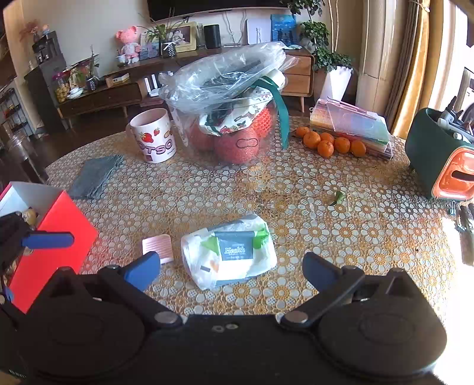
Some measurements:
The 3D distance between the grey cloth at pixel <96, 171> and the white tissue pack at pixel <236, 250> comes to 15.1 inches.
Along its longest axis, the white tissue pack measures 4.3 inches.
To fit around the white tissue pack, the fingers should spread 2.8 inches.
